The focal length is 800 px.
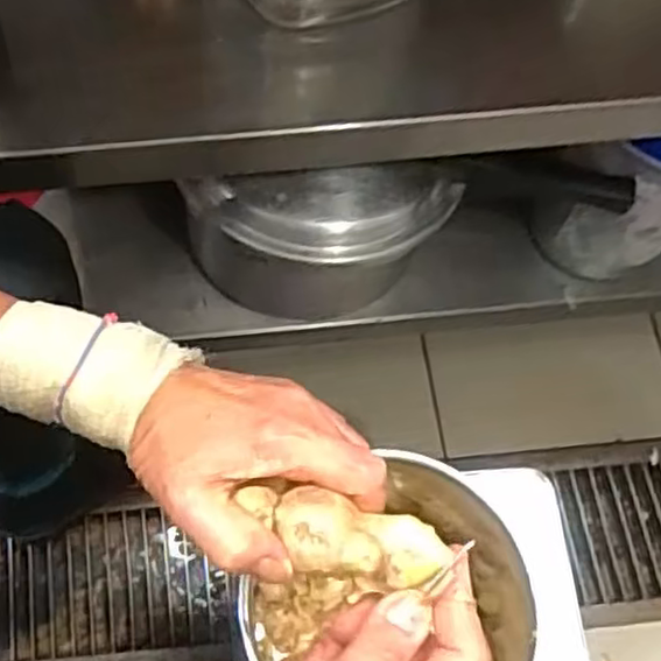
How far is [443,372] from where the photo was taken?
3.296 feet

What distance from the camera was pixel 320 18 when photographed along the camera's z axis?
1.837 ft

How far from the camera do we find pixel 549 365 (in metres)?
1.01

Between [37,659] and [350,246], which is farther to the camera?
[37,659]

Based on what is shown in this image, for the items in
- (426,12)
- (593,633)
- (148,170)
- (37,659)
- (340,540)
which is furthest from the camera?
(593,633)

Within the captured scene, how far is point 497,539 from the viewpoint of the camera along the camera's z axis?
51.0 cm

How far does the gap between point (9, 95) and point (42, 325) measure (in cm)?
21.6

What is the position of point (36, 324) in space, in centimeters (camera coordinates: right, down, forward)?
(-15.7, -0.3, 41.0)

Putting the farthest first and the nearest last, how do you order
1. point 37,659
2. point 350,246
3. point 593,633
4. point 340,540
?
point 593,633
point 37,659
point 350,246
point 340,540

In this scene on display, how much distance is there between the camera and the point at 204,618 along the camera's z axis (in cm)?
92.1

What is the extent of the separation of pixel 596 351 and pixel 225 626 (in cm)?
54.8

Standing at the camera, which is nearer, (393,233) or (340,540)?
(340,540)

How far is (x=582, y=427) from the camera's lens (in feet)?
3.40

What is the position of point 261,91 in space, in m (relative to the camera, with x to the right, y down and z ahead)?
(-0.047, -0.158, 0.540)

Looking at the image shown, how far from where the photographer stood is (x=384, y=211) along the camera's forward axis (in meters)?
0.68

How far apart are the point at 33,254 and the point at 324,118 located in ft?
0.68

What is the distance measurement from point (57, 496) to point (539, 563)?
0.51 m

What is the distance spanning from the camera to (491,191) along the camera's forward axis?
740mm

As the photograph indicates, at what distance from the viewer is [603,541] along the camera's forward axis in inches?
40.81

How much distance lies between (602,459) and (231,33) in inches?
28.96

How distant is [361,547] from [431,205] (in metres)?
0.40

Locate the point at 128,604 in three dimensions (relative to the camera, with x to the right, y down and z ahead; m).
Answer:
(-0.242, 0.329, 0.918)

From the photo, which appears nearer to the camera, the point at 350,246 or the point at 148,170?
the point at 148,170
